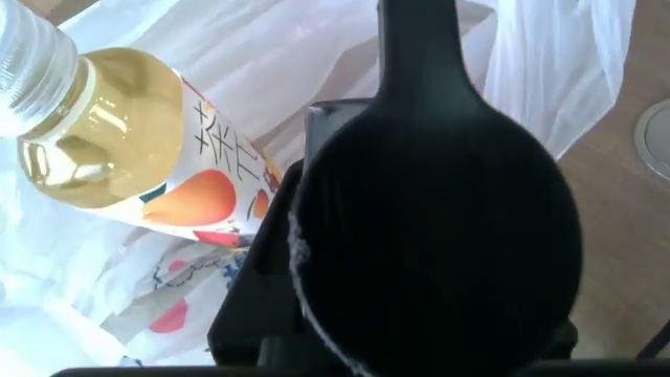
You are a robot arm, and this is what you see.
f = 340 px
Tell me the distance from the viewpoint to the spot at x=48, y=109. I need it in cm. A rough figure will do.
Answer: 10 centimetres
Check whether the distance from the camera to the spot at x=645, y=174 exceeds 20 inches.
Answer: no
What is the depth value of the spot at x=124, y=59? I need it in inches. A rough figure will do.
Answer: 5 inches
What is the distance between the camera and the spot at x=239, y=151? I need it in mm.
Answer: 174 millimetres
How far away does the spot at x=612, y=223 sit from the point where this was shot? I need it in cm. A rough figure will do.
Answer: 20 centimetres
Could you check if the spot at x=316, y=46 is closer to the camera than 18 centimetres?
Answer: no
